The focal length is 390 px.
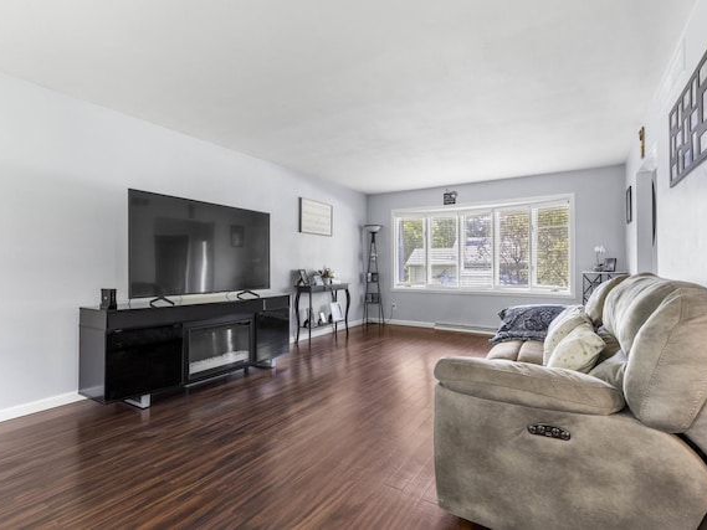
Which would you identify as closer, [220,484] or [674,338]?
[674,338]

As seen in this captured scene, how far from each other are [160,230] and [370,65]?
2129 millimetres

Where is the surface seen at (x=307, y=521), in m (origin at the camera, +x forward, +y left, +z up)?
(1.67, 0.20, -1.10)

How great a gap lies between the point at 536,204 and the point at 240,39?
16.1 feet

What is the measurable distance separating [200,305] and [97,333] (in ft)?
2.50

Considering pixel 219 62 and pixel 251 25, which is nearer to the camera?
pixel 251 25

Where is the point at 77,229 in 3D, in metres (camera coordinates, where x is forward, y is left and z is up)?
(3.17, 2.21, 0.29)

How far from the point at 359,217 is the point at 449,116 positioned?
12.2ft

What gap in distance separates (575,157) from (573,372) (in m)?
4.23

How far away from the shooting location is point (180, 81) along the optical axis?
2.86m

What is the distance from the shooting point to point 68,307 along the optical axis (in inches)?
123

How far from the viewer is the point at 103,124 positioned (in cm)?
333

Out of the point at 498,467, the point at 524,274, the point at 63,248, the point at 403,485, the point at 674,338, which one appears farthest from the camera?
the point at 524,274

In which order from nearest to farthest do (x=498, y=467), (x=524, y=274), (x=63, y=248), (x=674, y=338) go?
(x=674, y=338) < (x=498, y=467) < (x=63, y=248) < (x=524, y=274)

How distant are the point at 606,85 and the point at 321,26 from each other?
2200 millimetres

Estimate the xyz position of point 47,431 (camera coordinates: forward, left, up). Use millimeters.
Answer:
(2610, 2014, -1098)

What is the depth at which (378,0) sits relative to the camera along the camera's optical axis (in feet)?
6.45

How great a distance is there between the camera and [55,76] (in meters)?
2.80

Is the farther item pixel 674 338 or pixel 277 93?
pixel 277 93

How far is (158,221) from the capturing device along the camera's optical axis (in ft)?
10.7

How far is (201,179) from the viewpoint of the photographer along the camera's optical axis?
4184 millimetres

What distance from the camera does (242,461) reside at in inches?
86.2

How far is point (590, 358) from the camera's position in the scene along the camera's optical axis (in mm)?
1857
